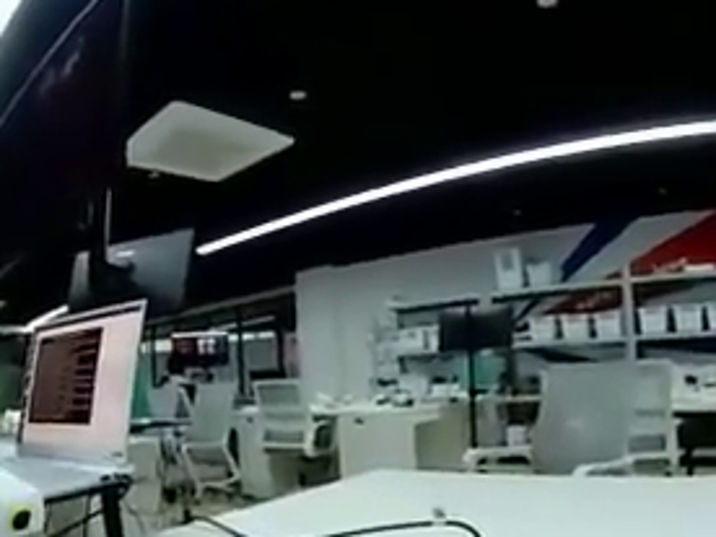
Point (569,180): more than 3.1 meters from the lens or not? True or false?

true

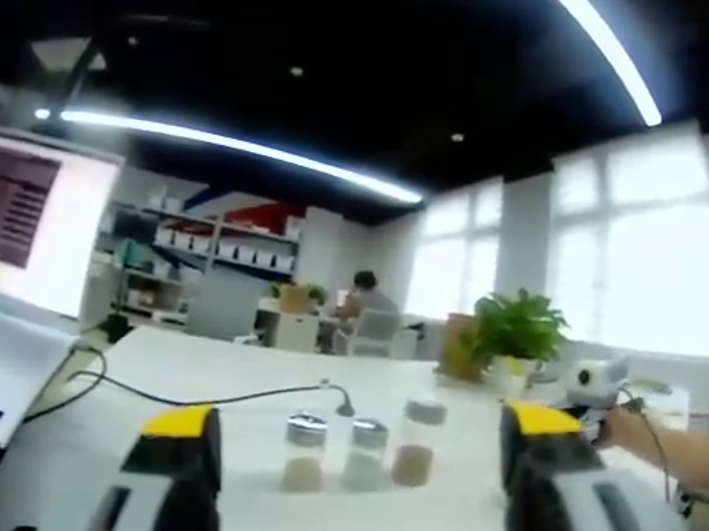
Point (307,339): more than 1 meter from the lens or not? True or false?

true

